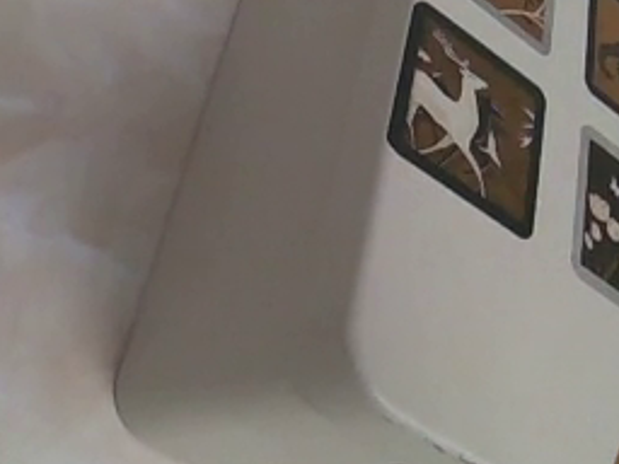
Q: Find the depth of the spot at (168,180).
a. 399 mm
b. 252 mm
c. 159 mm
d. 632 mm
A: b. 252 mm
Q: How far into the scene is the spot at (383,136), counting from the camera?
a. 184 mm
b. 383 mm
c. 42 mm
d. 88 mm
A: a. 184 mm
Q: What's the distance to the spot at (211,148) from the camera position?
a. 249 mm
b. 788 mm
c. 365 mm
d. 536 mm
A: a. 249 mm
Q: Who is nearer to the camera, the spot at (501,385) or the spot at (146,259)?
a. the spot at (501,385)
b. the spot at (146,259)
A: a. the spot at (501,385)
Q: For this image, determine the depth of the spot at (438,279).
a. 181 mm
b. 26 mm
c. 49 mm
d. 95 mm
A: a. 181 mm
